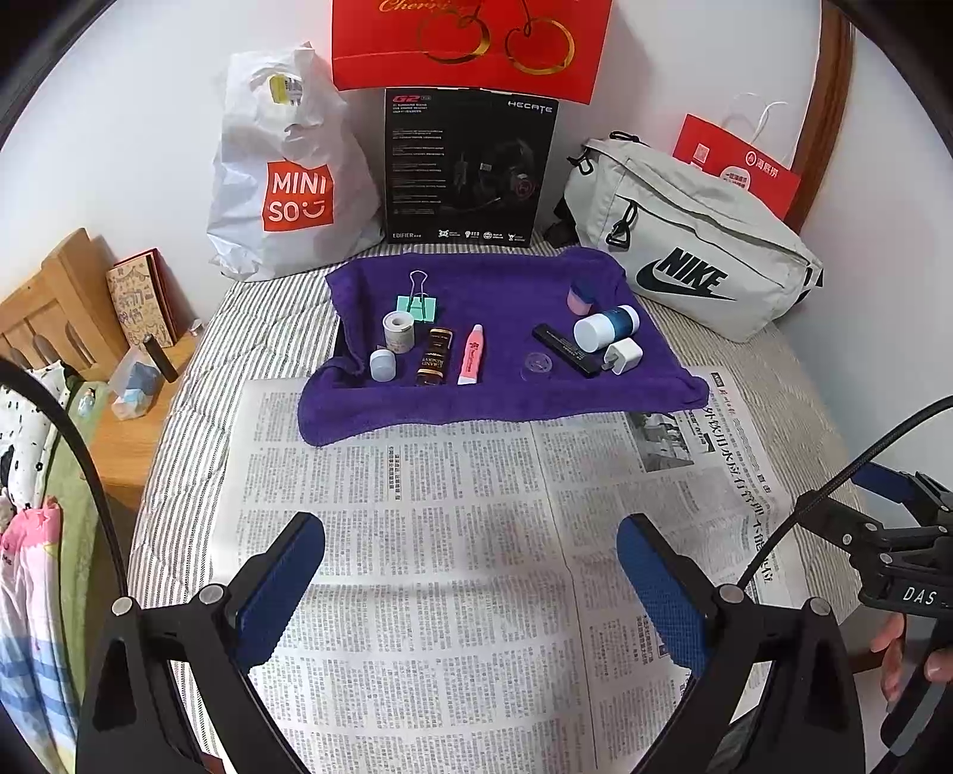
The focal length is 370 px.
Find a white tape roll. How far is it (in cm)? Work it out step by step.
Position in the image: (398, 323)
Endpoints: (398, 311), (398, 353)
Size in the image = 353 - 311 = 42 px
True size: about 4.1 cm
Depth = focal length * true size / size in the image = 370 * 4.1 / 42 = 36.1 cm
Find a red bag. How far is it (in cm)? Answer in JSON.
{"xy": [706, 146], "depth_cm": 34.9}
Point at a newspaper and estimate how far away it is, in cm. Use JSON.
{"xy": [471, 624], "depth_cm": 21.3}
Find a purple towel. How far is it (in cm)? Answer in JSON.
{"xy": [507, 294], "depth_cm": 41.8}
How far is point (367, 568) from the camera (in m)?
0.233
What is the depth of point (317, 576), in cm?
22.4
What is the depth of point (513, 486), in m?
0.282
